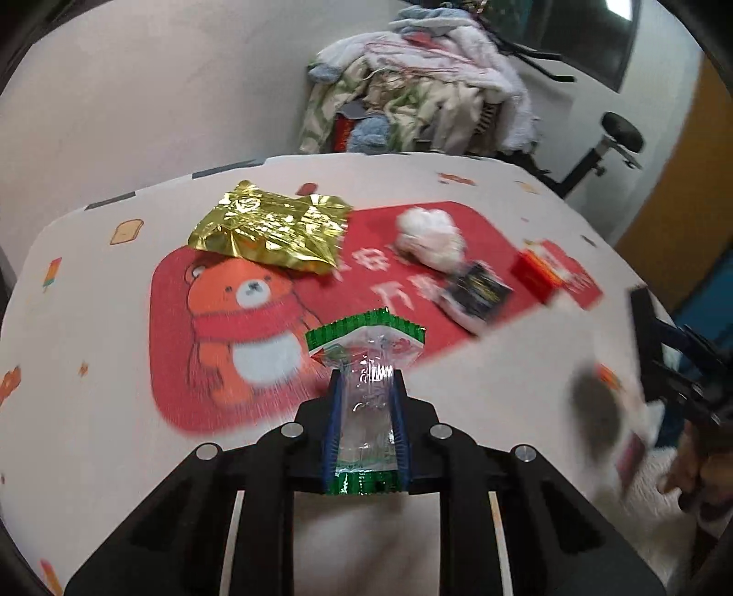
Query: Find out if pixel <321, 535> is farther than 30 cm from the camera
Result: No
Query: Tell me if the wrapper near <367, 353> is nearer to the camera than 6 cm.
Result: No
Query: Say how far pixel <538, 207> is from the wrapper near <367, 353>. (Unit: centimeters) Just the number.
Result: 46.6
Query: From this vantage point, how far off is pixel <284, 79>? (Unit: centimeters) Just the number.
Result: 74.4
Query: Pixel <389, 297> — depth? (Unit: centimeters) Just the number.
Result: 22.2
